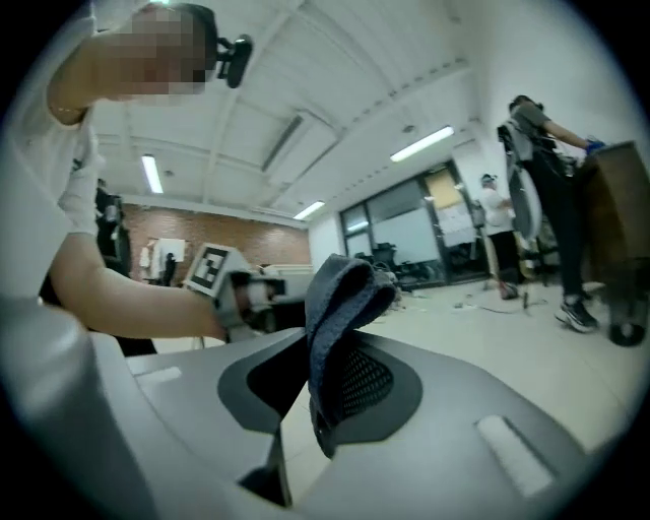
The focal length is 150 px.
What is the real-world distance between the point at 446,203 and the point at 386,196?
1.488 metres

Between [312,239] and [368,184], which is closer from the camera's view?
[368,184]

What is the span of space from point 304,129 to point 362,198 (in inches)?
103.92

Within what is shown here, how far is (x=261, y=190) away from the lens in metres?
3.401

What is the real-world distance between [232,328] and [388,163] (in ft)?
12.903

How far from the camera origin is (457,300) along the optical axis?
1394 mm

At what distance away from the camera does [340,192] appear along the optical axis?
4.066m

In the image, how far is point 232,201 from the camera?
3557 millimetres

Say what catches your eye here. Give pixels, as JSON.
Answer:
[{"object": "cloth", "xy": [338, 306]}]

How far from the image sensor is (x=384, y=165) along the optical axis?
311.1cm

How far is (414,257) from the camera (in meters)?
3.145

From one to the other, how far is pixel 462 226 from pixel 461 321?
2537 millimetres

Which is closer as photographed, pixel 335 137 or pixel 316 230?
pixel 335 137

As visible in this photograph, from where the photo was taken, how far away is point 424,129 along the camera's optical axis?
82.56 inches

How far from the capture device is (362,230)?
4212mm

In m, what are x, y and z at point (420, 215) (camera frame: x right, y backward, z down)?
(2.126, -3.045, -0.880)

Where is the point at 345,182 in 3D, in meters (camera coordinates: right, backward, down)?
(0.512, -3.652, -1.850)

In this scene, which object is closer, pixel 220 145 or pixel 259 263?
pixel 220 145
